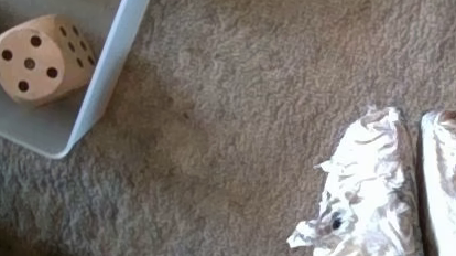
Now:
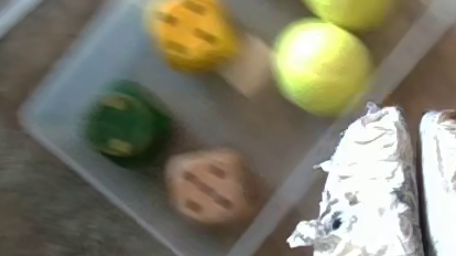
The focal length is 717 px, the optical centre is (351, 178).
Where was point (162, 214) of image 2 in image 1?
[3, 107]
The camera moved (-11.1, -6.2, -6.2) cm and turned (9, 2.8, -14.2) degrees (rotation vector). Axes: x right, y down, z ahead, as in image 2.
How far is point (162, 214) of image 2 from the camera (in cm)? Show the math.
Match in image 1: (3, 107)
Lens distortion: small
Without the rotation = (3, 107) rotated by (-9, -2.8, 14.2) degrees = (-22, 130)
Shift in x = -22 − 162 = -184 px
Pixels from centre = -22 − 351 = -373 px
Depth = (focal length × move right − pixels from centre × move ahead) ÷ shift = (717 × (-11.1) − (-373) × (-6.2)) ÷ (-184) = (-7958.7 − 2312.6) ÷ (-184) = -10271.3 ÷ (-184) = 55.8 cm
